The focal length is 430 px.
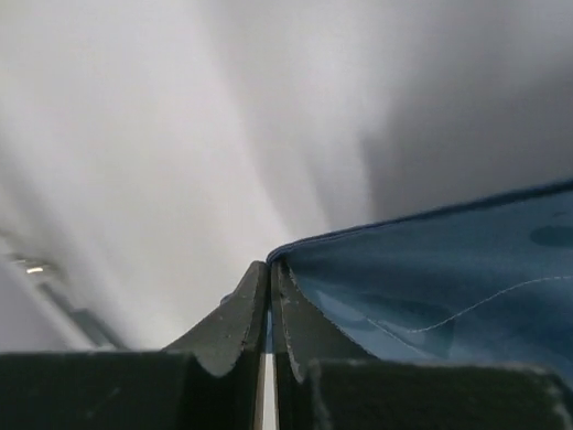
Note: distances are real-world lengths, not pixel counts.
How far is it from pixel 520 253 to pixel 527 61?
0.202ft

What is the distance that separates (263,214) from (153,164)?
0.236ft

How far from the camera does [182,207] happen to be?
0.247m

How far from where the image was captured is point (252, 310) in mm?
97

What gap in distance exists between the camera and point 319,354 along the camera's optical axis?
0.242ft

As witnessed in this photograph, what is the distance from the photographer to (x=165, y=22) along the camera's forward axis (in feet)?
0.558

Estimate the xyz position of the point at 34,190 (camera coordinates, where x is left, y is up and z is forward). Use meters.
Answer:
(0.209, 0.021, 0.353)

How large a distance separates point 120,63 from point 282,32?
9.4 cm

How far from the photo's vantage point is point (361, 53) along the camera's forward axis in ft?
0.446

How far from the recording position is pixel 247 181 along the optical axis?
8.00 inches

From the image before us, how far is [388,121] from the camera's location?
5.74 inches

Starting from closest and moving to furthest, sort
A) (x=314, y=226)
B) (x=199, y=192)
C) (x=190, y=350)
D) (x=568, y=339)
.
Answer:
(x=190, y=350) → (x=568, y=339) → (x=314, y=226) → (x=199, y=192)

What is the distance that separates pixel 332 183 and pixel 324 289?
0.044 metres

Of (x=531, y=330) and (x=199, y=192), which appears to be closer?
(x=531, y=330)

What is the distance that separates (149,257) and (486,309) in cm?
23.1

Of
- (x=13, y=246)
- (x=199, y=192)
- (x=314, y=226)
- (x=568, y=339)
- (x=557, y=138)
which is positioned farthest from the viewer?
(x=13, y=246)

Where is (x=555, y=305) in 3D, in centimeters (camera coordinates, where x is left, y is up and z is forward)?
(-9.0, -3.0, 14.5)

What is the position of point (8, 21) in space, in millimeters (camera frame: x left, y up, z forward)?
(151, 105, 227)

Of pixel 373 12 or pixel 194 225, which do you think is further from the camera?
pixel 194 225

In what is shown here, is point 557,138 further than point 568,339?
No

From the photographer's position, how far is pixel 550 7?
4.08 inches

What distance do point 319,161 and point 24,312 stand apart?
714 mm

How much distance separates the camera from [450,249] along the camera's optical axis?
15.0 cm
